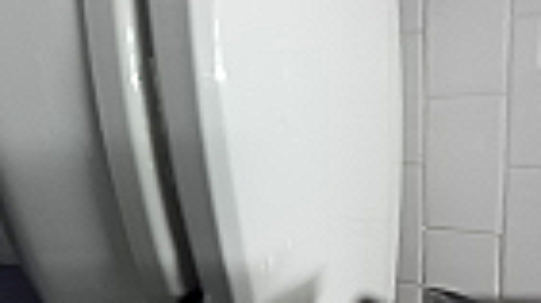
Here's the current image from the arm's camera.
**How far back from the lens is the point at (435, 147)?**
roughly 18.3 inches

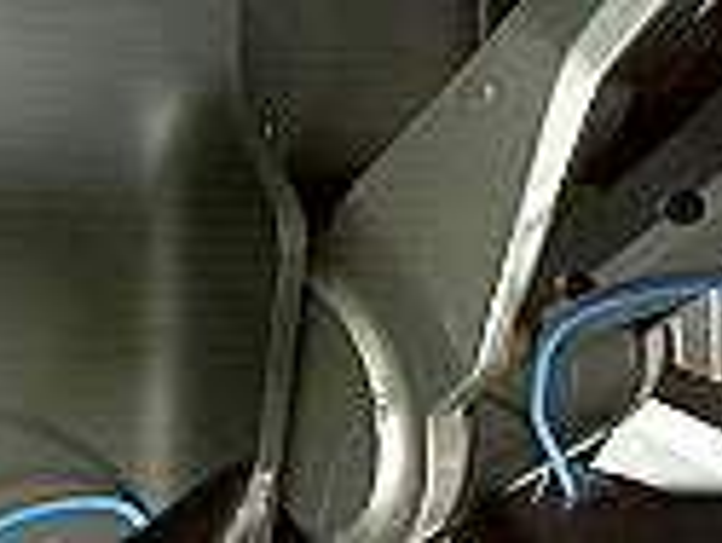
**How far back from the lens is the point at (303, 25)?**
roughly 9.5 inches

